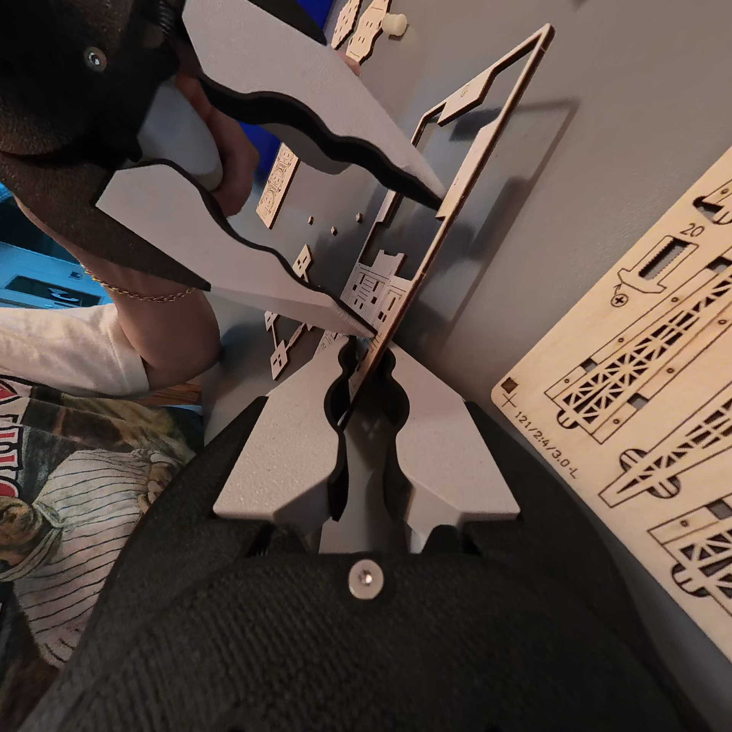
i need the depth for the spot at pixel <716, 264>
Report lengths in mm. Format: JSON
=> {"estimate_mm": 74}
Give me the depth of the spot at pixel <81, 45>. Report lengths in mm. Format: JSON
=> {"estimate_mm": 87}
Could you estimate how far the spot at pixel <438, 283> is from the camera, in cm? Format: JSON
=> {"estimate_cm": 14.1}
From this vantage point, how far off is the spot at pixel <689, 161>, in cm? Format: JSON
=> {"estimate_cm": 8.2}
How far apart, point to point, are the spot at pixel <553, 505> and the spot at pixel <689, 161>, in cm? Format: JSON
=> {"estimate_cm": 9.7}
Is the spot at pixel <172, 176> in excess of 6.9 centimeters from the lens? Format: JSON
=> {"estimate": true}
